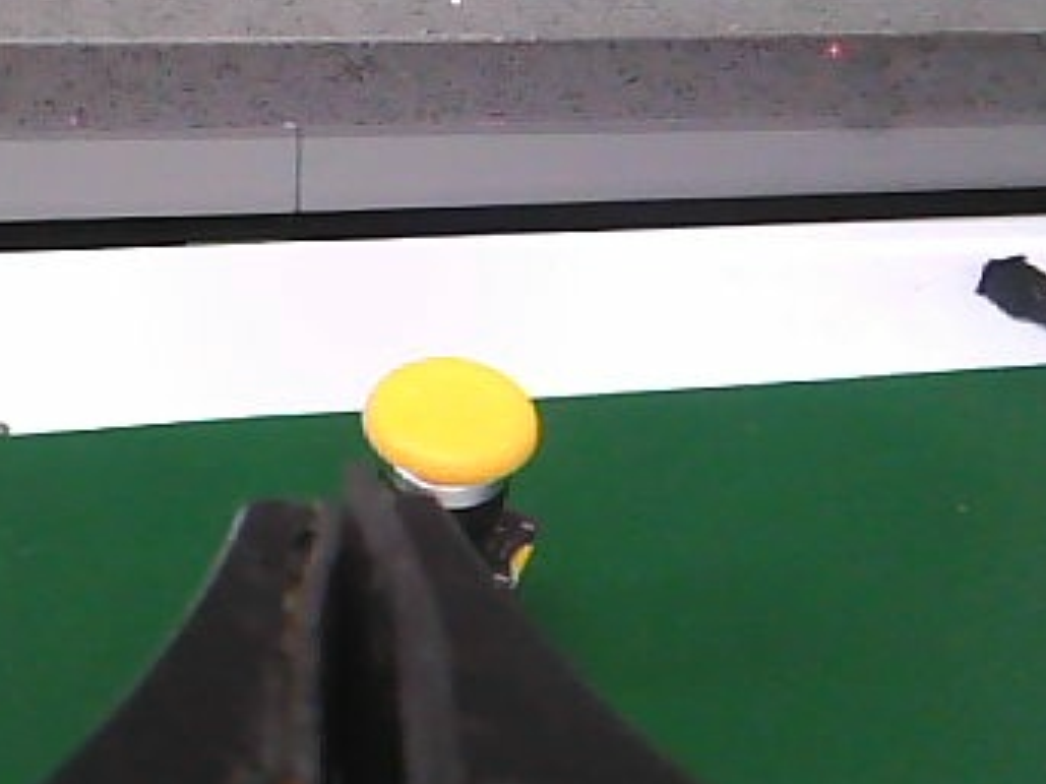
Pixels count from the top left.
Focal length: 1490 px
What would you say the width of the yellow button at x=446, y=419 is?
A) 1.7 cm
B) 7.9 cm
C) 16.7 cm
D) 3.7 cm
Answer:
D
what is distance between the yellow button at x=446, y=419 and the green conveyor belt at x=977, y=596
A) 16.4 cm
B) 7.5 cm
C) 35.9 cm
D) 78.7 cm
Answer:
A
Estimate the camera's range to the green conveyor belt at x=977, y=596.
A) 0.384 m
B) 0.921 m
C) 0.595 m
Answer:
A
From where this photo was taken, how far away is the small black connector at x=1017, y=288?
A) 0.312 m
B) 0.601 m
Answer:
B
